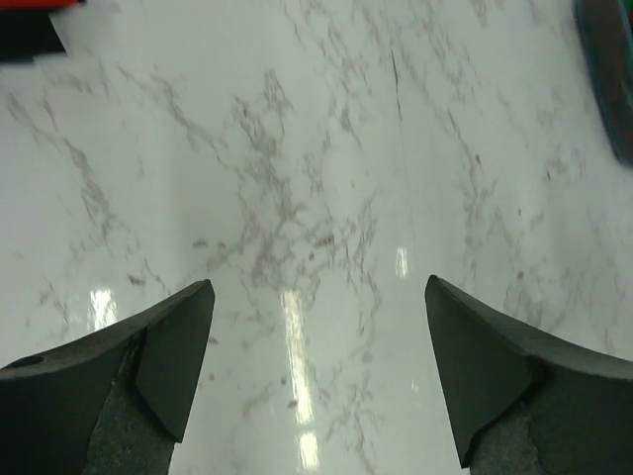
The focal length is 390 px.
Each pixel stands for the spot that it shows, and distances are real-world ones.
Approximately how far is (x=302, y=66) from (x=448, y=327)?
366mm

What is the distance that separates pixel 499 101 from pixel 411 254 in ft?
0.830

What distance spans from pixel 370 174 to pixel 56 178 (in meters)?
0.301

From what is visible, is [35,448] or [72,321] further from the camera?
[72,321]

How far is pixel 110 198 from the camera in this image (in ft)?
1.112

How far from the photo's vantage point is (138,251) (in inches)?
13.57

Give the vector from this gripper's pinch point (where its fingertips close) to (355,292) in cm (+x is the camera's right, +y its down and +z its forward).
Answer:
(3.8, 3.9, 27.1)

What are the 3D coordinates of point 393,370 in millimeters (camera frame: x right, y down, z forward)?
(80, 147, 433)

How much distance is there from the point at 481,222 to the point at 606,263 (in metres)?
0.249

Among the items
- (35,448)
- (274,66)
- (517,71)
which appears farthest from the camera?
(517,71)

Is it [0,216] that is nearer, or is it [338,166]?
[0,216]

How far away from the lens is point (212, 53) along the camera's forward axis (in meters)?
0.379

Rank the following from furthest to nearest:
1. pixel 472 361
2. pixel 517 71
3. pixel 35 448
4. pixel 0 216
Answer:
1. pixel 517 71
2. pixel 0 216
3. pixel 472 361
4. pixel 35 448

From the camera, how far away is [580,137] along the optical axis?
0.573m

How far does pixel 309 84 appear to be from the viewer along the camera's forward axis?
41.5 cm

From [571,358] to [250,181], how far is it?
1.128ft

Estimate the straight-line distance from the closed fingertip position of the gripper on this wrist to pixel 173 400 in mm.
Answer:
63

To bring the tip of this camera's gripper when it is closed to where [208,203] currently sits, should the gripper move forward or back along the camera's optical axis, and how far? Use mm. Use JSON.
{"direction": "forward", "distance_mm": 220}

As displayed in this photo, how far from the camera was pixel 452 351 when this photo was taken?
0.390 ft

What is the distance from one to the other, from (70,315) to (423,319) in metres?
0.355

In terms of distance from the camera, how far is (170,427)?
0.347ft

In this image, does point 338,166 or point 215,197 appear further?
point 338,166

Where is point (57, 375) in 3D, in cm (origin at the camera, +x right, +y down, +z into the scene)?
(-4.3, 2.2, 6.2)

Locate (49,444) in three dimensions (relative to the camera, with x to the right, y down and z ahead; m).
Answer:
(-0.044, 0.034, 0.063)

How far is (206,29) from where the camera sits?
37.9cm

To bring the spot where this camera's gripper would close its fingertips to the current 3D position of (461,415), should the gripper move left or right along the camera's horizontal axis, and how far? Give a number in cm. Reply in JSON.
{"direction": "right", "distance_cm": 4.3}

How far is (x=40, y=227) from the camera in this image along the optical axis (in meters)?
0.318
